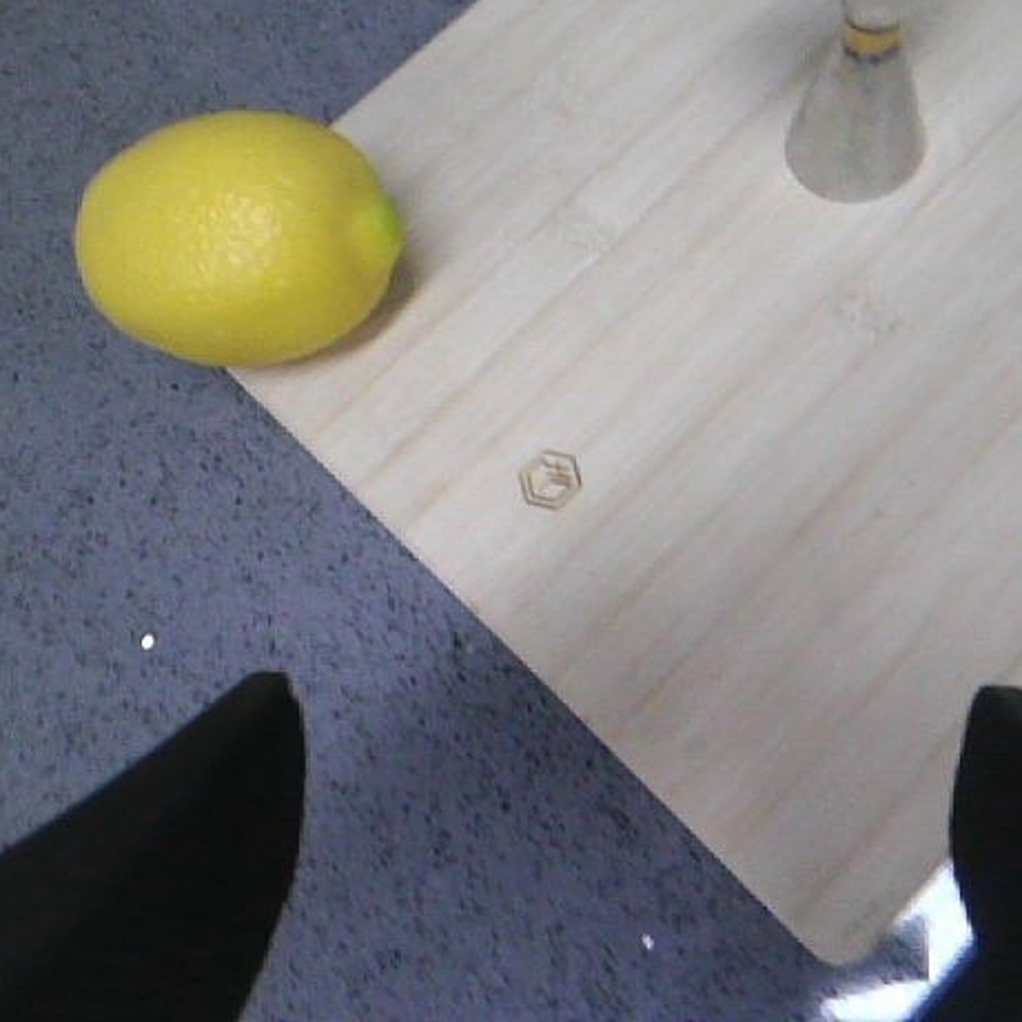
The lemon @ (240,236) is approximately 82 millimetres in width.
